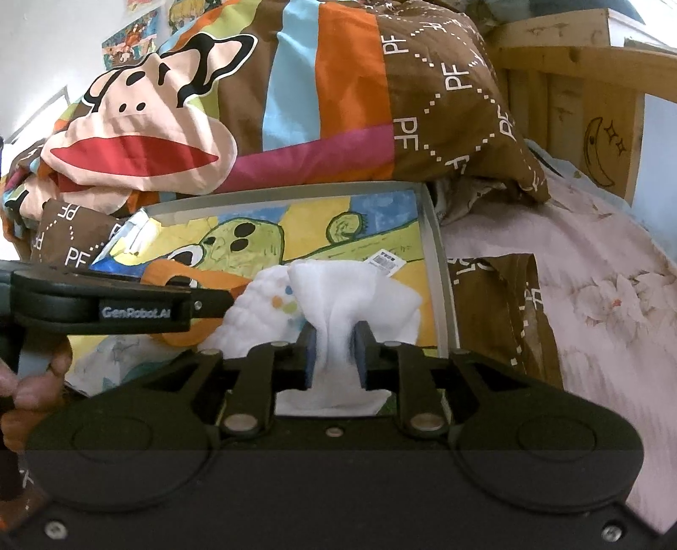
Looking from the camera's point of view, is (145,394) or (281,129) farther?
(281,129)

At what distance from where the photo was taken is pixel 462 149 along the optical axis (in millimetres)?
261

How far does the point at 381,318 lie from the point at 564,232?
0.23 meters

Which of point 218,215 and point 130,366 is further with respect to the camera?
point 218,215

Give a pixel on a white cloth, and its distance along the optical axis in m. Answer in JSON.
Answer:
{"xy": [351, 296], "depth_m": 0.139}

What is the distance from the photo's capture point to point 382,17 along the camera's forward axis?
0.28 metres

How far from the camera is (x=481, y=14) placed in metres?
0.55

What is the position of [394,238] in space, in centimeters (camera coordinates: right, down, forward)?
(4.6, -1.7, 27.1)

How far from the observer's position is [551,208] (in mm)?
293

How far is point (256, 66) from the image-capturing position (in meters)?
0.31

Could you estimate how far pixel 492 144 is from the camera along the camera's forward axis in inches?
9.84

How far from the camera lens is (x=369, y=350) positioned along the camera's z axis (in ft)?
0.32

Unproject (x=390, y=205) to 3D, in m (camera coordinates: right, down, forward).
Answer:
(0.047, -0.051, 0.297)

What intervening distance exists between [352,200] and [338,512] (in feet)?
0.95

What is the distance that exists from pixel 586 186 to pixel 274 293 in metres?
0.41

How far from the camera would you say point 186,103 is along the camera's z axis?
0.31m

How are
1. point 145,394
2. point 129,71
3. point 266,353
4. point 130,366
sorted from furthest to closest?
point 129,71 > point 130,366 > point 266,353 > point 145,394

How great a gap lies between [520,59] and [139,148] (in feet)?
2.27
